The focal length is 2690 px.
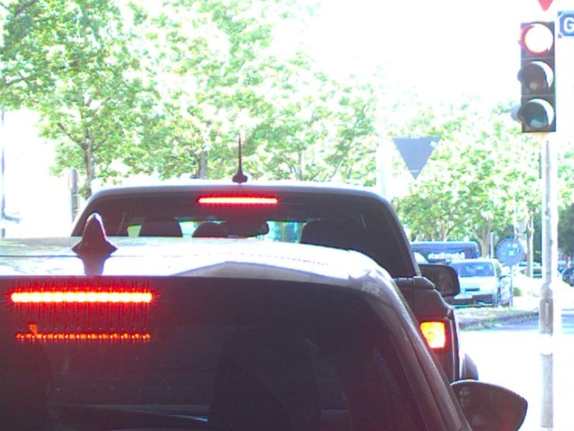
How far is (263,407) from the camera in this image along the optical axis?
4657 millimetres

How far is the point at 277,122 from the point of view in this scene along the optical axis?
78551mm

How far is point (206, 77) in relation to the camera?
6549 cm

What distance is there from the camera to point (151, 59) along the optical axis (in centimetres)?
6051

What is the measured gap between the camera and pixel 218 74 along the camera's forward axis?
2682 inches

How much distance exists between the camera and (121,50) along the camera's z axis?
6028cm

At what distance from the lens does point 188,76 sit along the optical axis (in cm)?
6240

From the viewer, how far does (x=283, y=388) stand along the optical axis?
15.4 ft
